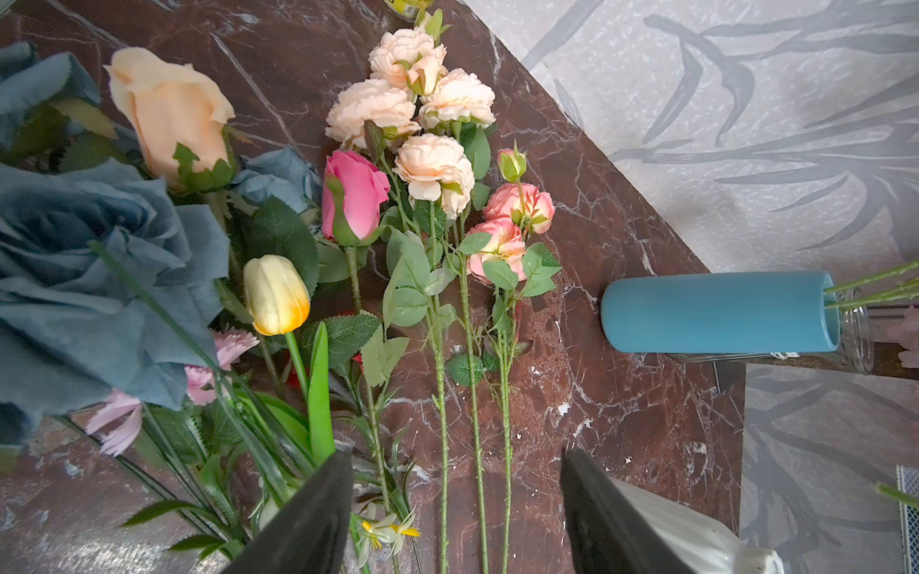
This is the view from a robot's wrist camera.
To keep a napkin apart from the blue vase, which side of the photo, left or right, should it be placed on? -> left
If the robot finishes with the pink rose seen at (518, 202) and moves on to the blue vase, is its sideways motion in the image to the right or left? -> right
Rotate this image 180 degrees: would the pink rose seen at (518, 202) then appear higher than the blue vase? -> no
